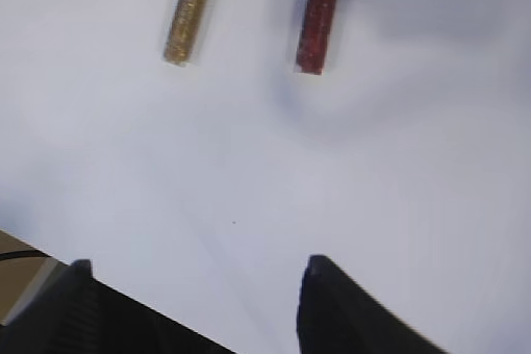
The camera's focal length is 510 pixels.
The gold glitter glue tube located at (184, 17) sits 0.184 metres from the gripper's fingertips.
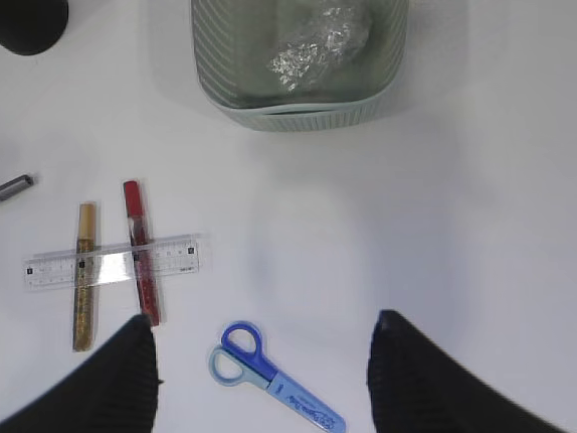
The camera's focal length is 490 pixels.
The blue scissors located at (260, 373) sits 0.302 metres from the gripper's fingertips.
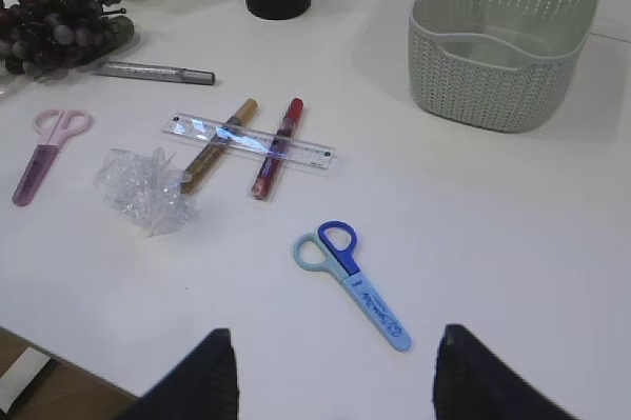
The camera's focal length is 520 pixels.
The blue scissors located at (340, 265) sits 0.275 metres from the gripper's fingertips.
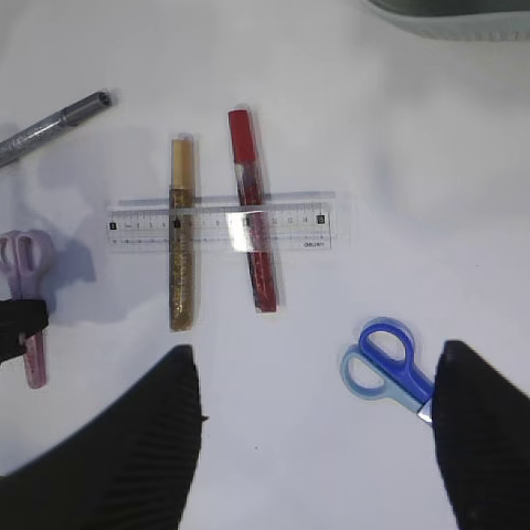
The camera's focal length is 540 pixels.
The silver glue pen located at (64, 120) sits 0.334 metres from the gripper's fingertips.
